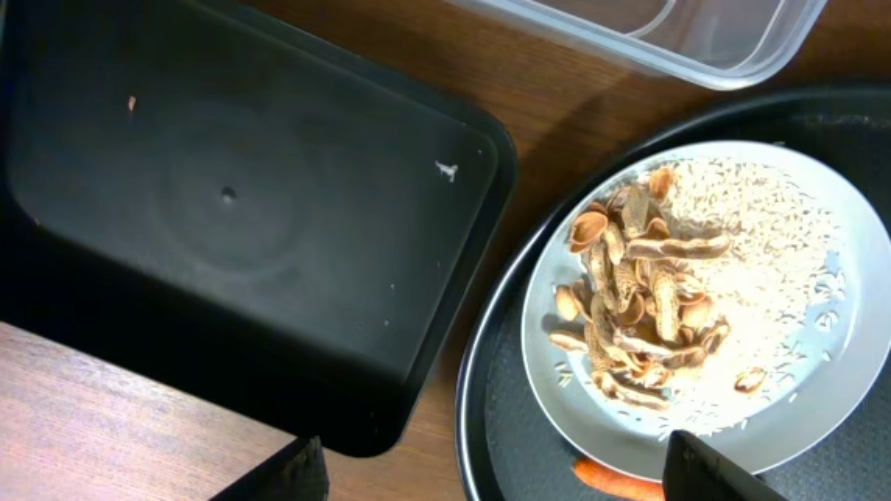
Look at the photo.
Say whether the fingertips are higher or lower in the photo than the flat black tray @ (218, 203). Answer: Lower.
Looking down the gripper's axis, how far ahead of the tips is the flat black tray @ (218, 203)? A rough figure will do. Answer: 19 centimeters.
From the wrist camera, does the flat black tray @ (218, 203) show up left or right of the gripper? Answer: Left.
